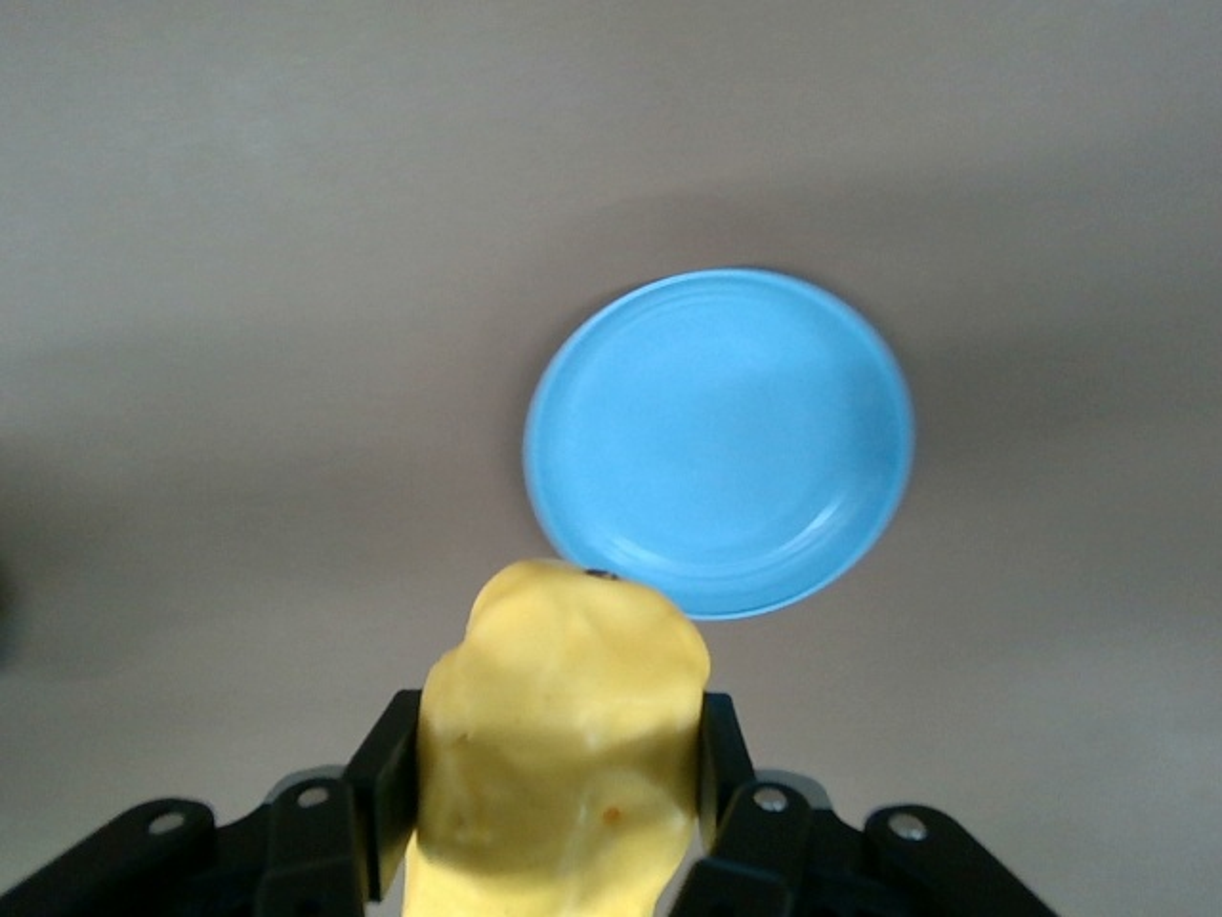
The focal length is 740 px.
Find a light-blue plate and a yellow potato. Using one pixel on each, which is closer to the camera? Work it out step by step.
Light-blue plate: at (718, 449), depth ≈ 40.2 cm
Yellow potato: at (562, 711), depth ≈ 13.5 cm
Comparison: 13.5 < 40.2
Closer to the camera: yellow potato
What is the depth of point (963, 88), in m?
0.34
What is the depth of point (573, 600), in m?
0.15
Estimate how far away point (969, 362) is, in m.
0.39
